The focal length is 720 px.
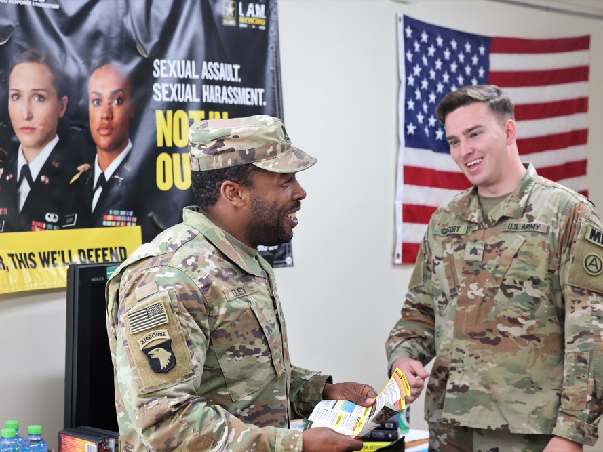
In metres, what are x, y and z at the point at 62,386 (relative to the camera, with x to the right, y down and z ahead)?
(-0.97, 0.65, 2.89)

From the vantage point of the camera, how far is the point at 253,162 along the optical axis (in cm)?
181

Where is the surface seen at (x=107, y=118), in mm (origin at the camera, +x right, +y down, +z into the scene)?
(-804, -447, 2961)

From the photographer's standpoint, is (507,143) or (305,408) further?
(507,143)

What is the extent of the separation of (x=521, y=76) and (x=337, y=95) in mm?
1419

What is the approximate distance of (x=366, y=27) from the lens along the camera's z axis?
385cm

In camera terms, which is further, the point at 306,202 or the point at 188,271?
the point at 306,202

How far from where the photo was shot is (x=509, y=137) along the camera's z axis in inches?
104

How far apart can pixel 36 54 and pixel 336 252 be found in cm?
179

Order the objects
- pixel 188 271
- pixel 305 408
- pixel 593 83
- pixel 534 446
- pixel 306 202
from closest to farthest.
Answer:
pixel 188 271
pixel 305 408
pixel 534 446
pixel 306 202
pixel 593 83

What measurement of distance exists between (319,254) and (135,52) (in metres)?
1.38

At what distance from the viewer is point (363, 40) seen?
12.6 feet

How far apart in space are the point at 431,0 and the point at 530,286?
7.29ft

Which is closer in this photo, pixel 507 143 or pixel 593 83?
pixel 507 143

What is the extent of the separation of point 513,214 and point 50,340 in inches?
72.8

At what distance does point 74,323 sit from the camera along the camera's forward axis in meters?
2.41

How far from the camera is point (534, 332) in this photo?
2463mm

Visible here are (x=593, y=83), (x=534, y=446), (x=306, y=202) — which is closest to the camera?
(x=534, y=446)

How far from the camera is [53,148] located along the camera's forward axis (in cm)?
282

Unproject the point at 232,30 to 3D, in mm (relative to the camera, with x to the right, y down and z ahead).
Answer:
(-322, -911, 3326)

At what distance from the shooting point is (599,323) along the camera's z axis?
2.32m

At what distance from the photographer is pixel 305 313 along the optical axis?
12.0ft

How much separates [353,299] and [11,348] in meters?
1.79
